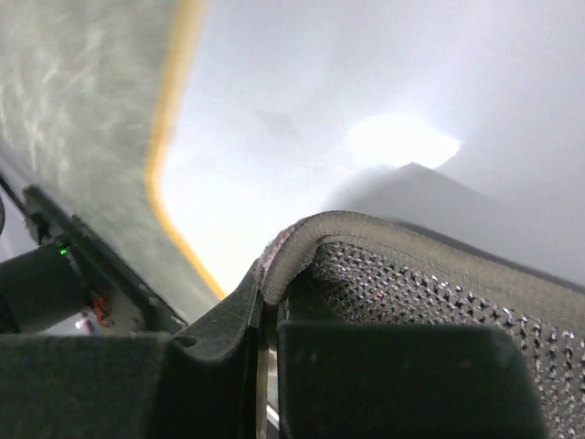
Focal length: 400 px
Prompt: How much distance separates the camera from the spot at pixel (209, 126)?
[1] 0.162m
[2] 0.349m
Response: [1] 0.162m

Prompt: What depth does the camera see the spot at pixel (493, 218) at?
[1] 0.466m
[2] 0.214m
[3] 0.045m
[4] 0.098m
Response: [4] 0.098m

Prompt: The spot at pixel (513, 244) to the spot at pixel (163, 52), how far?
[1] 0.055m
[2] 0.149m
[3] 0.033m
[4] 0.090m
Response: [2] 0.149m

